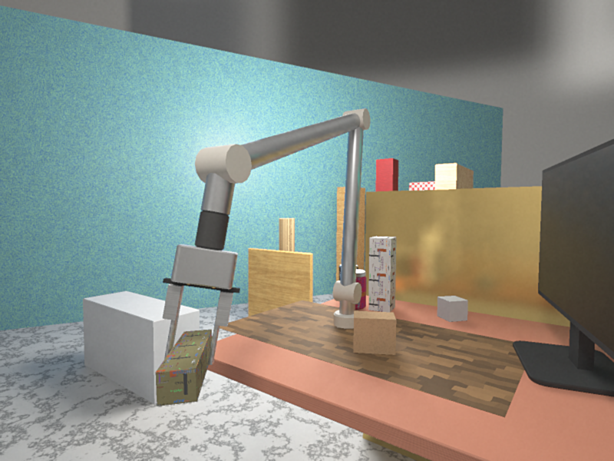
How far off is point (567, 346) from whoever took this picture? (Unit: millimetres) Digits only.
Answer: 796
Please give distance of the box @ (374, 333) from the cube @ (452, 308). (Unit: millimetres) Digits only.
Answer: 349
Tell me how far into the scene the box @ (374, 333) sits, measured from the camera. (Unit: millimetres) Digits only.
Answer: 773
